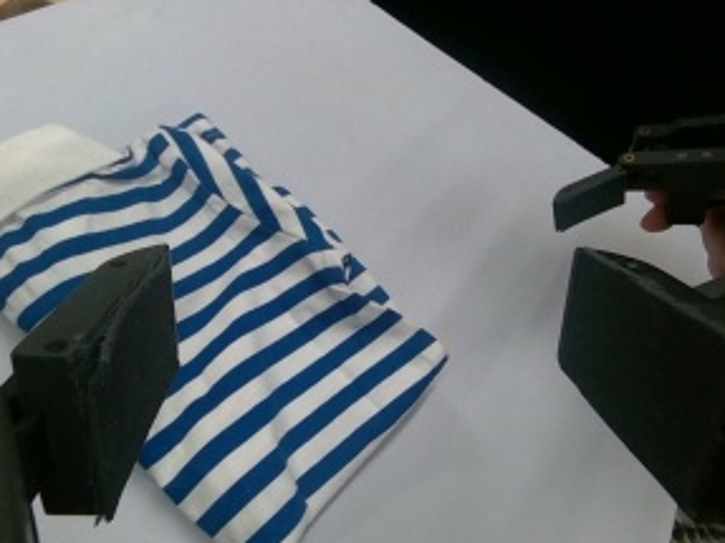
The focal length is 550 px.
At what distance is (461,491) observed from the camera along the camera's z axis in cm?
27.3

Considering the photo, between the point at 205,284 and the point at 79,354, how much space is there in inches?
7.95

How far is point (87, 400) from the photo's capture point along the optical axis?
64mm

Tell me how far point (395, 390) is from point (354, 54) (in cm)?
29.8

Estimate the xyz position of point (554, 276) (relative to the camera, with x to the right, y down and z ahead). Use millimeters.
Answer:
(128, 3, 382)

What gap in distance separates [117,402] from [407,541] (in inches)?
8.38

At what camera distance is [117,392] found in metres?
0.072

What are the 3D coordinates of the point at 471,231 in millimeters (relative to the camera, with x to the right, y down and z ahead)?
(72, -27, 377)

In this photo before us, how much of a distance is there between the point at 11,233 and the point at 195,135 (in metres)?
0.105

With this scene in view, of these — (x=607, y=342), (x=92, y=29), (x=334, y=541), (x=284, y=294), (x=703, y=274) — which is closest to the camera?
(x=607, y=342)

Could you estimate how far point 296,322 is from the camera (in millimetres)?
269

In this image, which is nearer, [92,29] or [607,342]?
[607,342]

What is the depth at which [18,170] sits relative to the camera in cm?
23.3

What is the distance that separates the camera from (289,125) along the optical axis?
0.373 meters

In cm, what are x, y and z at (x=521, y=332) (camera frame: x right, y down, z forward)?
(9.6, 3.7, 34.5)

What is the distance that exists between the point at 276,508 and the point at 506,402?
0.507 ft

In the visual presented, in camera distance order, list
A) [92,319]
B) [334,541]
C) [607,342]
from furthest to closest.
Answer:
[334,541]
[607,342]
[92,319]

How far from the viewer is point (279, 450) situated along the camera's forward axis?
0.224 metres

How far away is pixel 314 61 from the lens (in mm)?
421

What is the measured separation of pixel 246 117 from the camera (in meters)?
0.362

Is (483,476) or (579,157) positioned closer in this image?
(483,476)

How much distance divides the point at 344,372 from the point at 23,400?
0.670 ft

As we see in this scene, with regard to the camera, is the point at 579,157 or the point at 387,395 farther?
the point at 579,157
